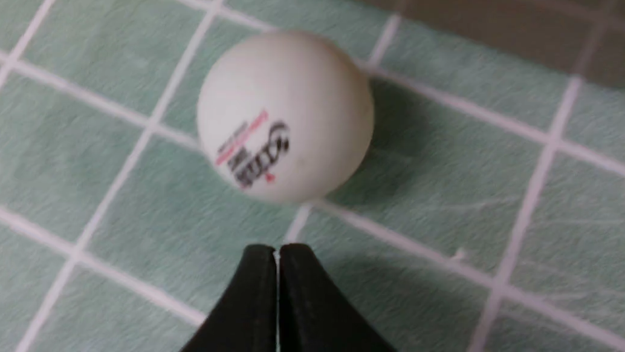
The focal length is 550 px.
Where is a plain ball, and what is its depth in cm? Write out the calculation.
Pixel: (284, 103)
Edges: (197, 117), (373, 117)
Size in the image = 373 − 197 = 176 px
Actual size ≈ 3.9 cm
Depth = focal length × actual size ÷ size in the image = 550 × 3.9 ÷ 176 = 12.2 cm
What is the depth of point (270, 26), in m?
0.159
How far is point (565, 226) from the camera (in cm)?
13.3
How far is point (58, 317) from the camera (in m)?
0.138
